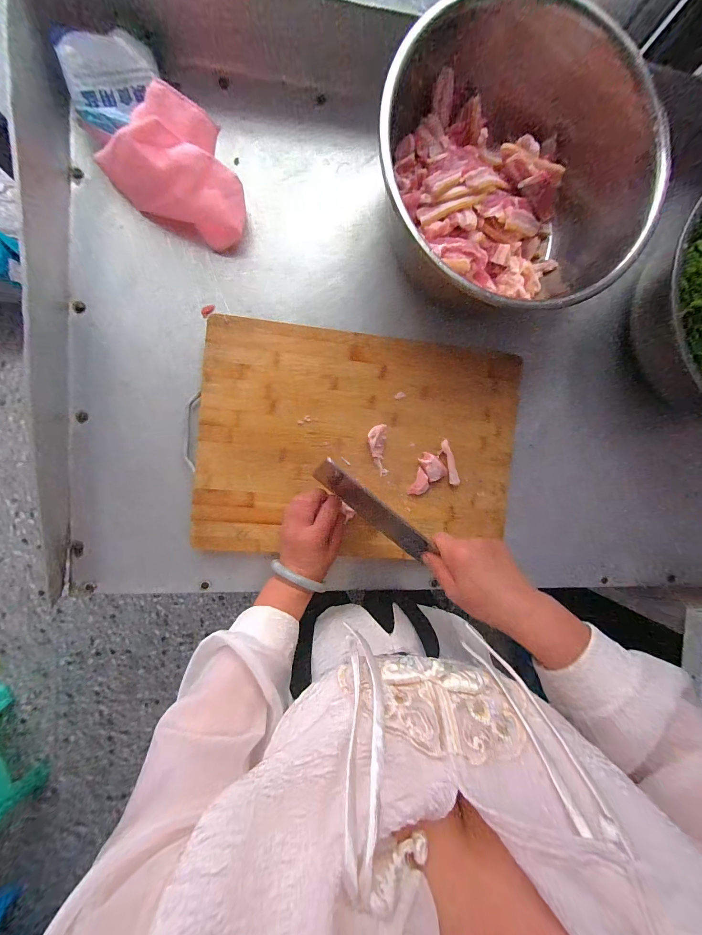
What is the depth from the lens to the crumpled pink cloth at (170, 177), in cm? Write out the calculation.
Edges: (109, 137), (243, 241)
True size across the line of sight ≈ 20.6 cm
Size in the image = √((243 - 109)² + (241 - 137)²) = 170 px
Focal length ≈ 330 px
Distance from the camera = focal length × true size / size in the image = 330 × 20.6 / 170 = 40.0 cm
